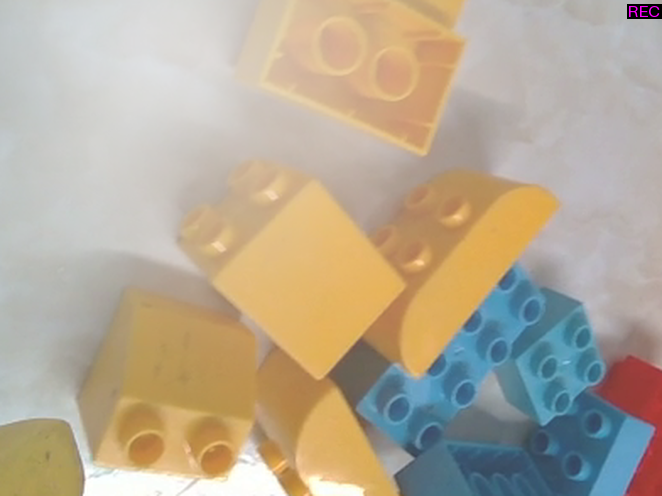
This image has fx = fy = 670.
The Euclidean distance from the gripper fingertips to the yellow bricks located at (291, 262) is 6.4 cm.
